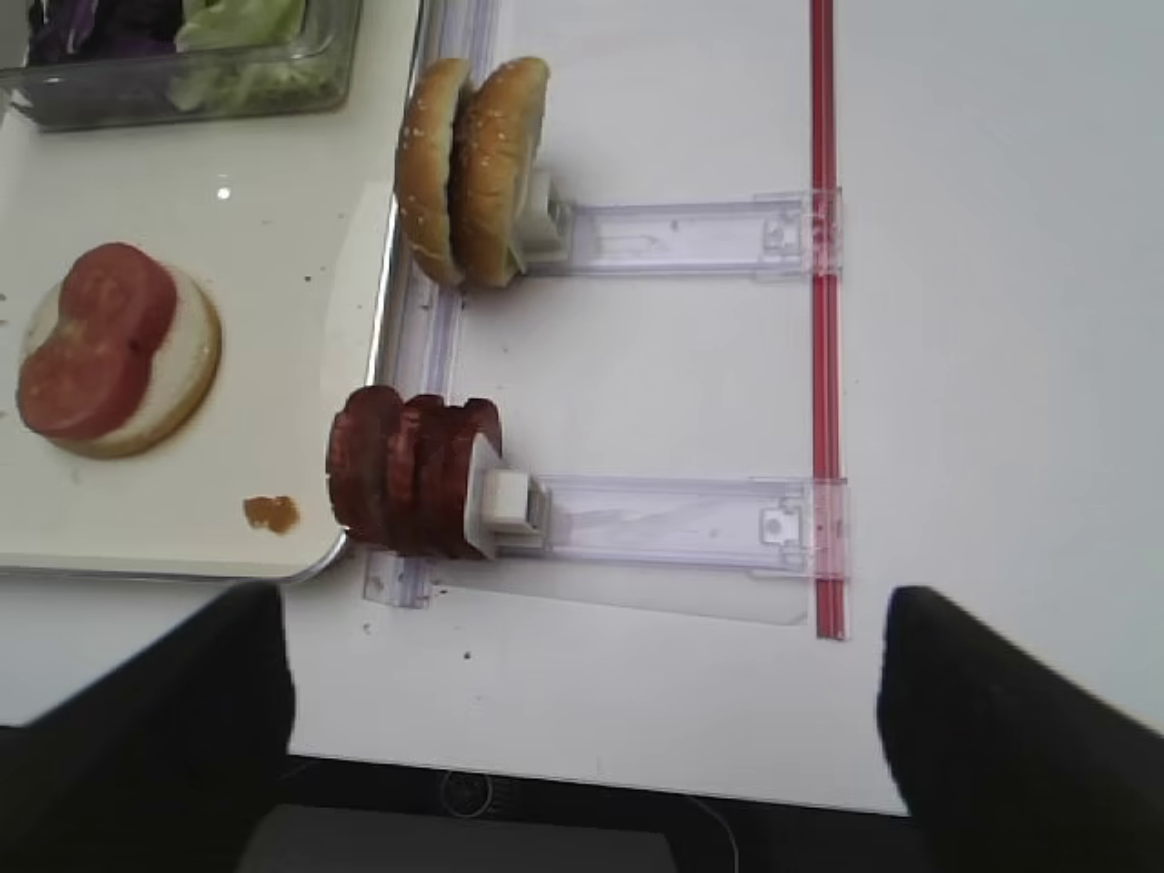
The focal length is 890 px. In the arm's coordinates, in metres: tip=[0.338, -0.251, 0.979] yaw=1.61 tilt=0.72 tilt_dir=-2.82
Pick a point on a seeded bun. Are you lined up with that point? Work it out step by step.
Seeded bun: at (442, 90)
Where the gripper would land if it went straight down: (722, 680)
Offset right in the picture: about -0.084 m
Offset up in the picture: about 0.201 m
Picture right, in the arm's axes = (cos(yaw), sin(yaw)) = (cos(1.61), sin(1.61)) = (-0.039, 0.999)
Picture up, in the arm's axes = (-sin(yaw), cos(yaw)) = (-0.999, -0.039)
Move = offset right * picture right + offset up * picture up = -0.084 * (-0.039, 0.999) + 0.201 * (-0.999, -0.039) = (-0.198, -0.092) m
Target = tip + move = (0.338, -0.251) + (-0.198, -0.092) = (0.140, -0.343) m
Distance to move = sqrt((-0.198)^2 + (-0.092)^2) = 0.218 m
Lined up (within 0.02 m)? 0.218 >= 0.02, so no
